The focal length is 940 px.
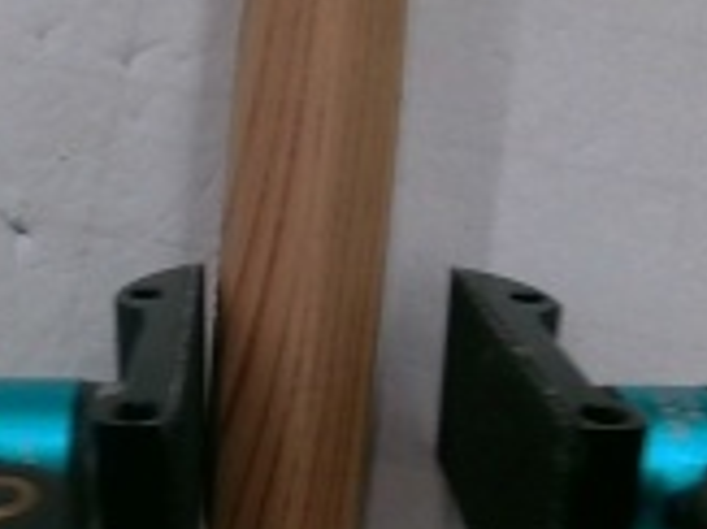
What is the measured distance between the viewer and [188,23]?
119mm

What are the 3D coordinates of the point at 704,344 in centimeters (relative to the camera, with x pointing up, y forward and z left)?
(-1.0, 12.0, -4.2)

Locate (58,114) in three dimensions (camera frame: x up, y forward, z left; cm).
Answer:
(1.8, 11.4, 3.7)

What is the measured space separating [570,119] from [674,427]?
5.5 cm

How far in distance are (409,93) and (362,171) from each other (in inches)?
1.26

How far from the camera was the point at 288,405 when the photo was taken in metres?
0.085

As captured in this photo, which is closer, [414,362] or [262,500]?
[262,500]

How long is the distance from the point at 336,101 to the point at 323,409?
0.095 feet

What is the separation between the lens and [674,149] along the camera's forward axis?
0.410 feet

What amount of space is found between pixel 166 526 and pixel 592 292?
6.8 cm

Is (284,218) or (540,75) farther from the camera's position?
(540,75)

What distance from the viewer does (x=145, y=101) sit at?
0.116 metres

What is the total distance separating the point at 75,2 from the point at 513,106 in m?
0.057

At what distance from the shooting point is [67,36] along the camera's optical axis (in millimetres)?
116

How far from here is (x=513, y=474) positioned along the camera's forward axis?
80 millimetres

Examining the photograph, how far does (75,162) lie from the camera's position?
4.44 inches

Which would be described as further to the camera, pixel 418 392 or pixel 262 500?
pixel 418 392

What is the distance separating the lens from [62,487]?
0.065 m

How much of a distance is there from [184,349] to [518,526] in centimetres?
3.2

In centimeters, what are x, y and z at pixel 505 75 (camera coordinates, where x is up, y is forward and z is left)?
(2.4, 12.4, -1.9)

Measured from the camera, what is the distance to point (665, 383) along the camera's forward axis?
118 millimetres
